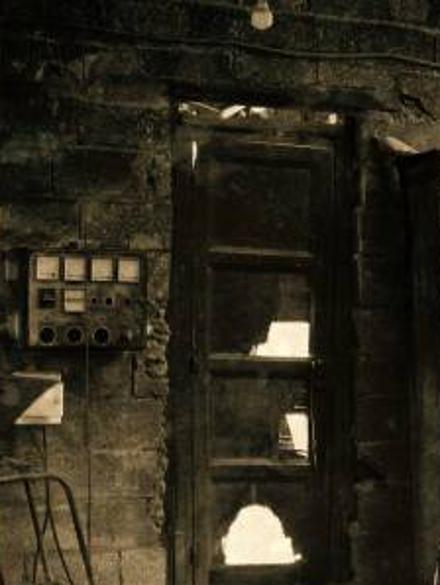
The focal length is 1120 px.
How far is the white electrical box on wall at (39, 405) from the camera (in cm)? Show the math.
Opposite edges: (38, 372), (38, 425)
Physical span ≈ 21.9 cm
Span in pixels = 425 − 372 = 53 px
Depth = focal length × physical span / span in pixels = 1120 × 21.9 / 53 = 462.8 cm
